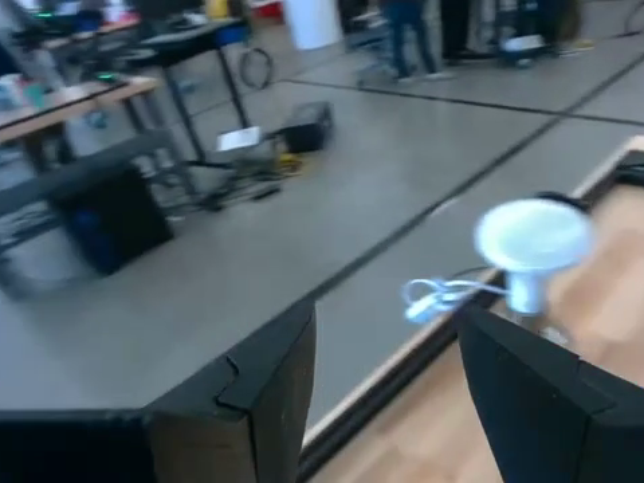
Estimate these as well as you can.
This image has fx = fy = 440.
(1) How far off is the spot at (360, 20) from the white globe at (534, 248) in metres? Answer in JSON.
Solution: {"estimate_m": 5.31}
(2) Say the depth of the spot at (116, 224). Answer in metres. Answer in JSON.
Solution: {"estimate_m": 2.43}
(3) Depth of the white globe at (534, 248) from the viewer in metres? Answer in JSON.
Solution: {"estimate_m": 0.34}
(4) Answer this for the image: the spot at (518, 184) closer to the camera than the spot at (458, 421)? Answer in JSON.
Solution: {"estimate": false}
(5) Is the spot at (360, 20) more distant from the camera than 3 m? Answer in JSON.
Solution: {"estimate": true}
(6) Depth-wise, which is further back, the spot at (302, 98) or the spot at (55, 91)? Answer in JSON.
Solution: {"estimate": "spot at (302, 98)"}
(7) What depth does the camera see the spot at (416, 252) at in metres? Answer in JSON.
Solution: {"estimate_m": 2.03}
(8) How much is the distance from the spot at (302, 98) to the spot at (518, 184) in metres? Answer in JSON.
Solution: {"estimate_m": 2.70}
